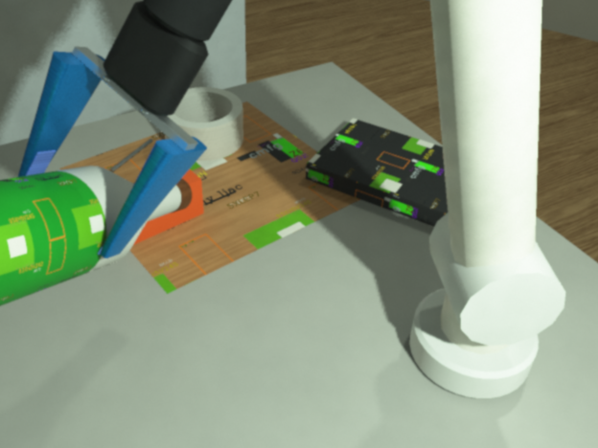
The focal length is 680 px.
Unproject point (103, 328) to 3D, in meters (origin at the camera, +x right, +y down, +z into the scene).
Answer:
(-0.184, 0.098, 0.631)

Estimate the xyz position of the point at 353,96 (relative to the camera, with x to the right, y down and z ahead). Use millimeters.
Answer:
(78, -185, 981)

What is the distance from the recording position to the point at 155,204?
0.451 metres

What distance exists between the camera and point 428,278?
2.292ft

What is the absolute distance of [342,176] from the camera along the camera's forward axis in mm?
791

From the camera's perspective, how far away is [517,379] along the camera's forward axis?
22.83 inches

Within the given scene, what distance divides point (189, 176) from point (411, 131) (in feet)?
1.085

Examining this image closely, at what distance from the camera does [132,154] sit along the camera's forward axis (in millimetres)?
843

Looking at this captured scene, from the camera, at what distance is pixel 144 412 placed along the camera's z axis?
1.849 feet

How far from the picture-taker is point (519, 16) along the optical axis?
15.09 inches

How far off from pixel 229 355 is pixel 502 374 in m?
0.236

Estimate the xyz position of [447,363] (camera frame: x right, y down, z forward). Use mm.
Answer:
(124, 117, 573)

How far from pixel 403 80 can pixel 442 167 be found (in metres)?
2.103

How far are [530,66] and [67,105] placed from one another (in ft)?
0.977

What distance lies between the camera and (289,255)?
718mm

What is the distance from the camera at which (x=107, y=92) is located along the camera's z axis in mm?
1253
